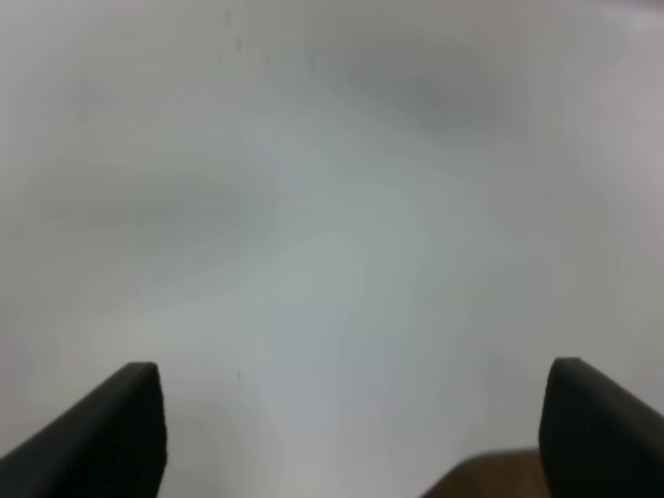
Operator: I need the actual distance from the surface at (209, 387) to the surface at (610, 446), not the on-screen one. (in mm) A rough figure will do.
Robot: Roughly 315 millimeters
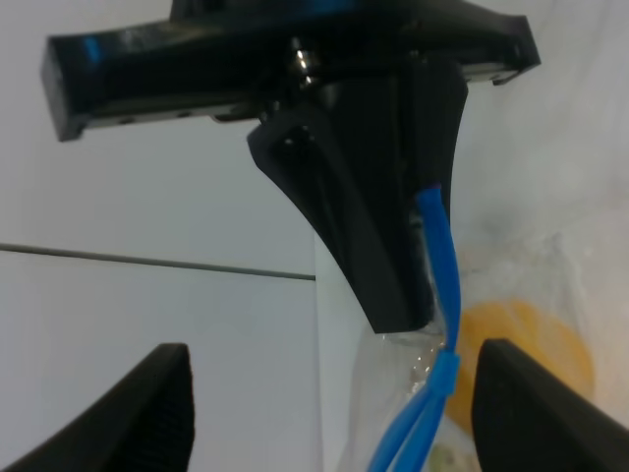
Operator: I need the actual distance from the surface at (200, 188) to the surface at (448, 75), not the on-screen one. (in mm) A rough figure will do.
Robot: Roughly 519 millimeters
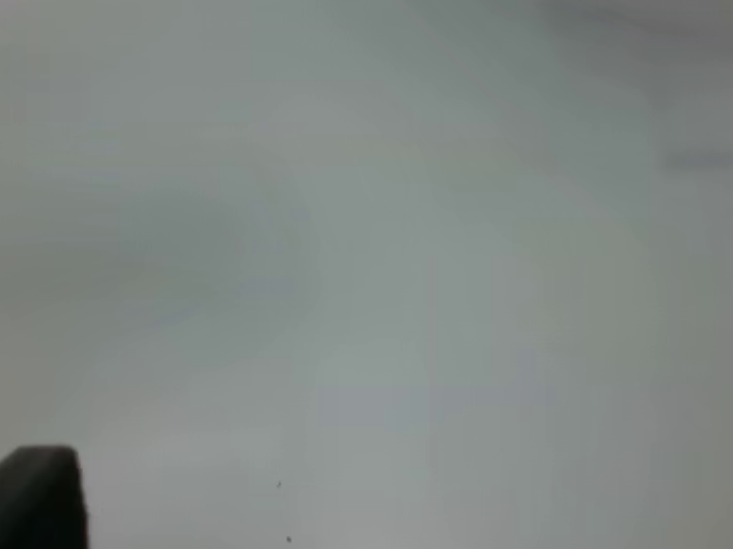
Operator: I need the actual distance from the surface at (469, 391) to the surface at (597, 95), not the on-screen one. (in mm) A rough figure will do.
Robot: Roughly 122 millimeters
